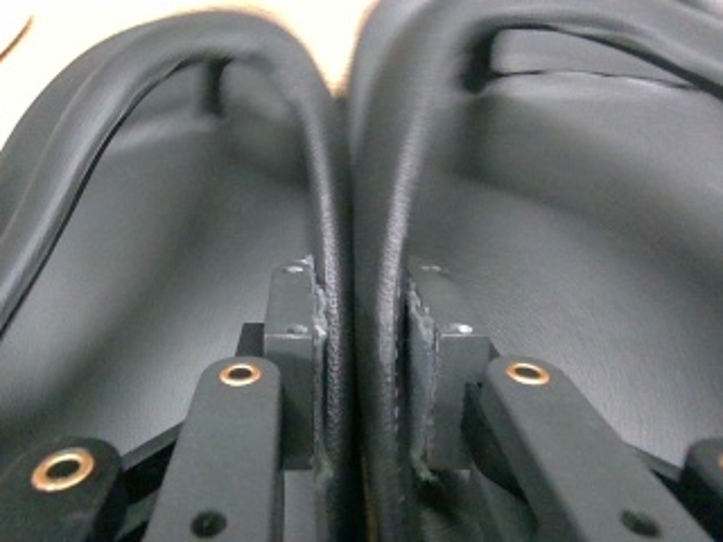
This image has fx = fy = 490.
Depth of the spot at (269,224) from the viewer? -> ~6.9 in.
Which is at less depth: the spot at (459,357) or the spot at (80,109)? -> The spot at (459,357).
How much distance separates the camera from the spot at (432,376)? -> ~3.2 in.
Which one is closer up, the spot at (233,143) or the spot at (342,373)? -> The spot at (342,373).
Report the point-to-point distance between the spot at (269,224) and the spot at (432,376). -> ~4.2 in.
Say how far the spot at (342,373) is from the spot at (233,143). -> ~5.0 in.
